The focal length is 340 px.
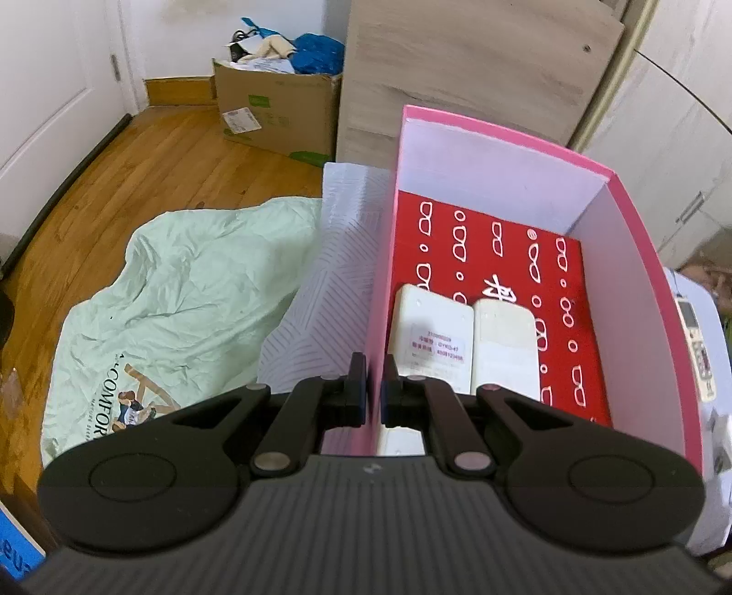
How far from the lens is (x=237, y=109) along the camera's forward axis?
759 mm

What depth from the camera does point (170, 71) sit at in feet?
2.911

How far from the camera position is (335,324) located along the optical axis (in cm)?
24.3

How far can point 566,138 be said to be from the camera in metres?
0.539

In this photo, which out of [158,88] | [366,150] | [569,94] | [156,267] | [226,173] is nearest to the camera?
[569,94]

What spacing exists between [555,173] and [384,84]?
418 mm

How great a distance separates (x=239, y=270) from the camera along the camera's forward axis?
0.634 m

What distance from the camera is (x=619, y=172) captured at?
1.736 ft

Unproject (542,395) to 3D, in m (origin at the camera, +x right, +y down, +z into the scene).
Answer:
(0.128, 0.082, 0.222)

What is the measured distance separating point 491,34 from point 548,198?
14.09 inches

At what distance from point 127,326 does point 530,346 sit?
627 millimetres

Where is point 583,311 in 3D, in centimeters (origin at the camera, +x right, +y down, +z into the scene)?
(19.4, 2.4, 26.8)

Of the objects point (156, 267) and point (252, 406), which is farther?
point (156, 267)

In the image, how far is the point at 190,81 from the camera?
0.911 m

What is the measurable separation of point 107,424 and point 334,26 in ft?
3.477

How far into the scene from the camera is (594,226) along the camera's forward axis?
27.5 centimetres

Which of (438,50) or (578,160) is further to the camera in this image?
(438,50)

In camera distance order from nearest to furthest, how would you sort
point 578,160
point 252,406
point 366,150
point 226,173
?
1. point 252,406
2. point 578,160
3. point 366,150
4. point 226,173

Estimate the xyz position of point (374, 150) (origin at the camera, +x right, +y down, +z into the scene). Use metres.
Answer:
(0.008, -0.281, 0.680)

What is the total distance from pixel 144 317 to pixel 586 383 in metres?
0.658

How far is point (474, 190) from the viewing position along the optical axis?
289 millimetres

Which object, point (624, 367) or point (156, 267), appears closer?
point (624, 367)

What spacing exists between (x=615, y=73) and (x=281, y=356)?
25.80 inches
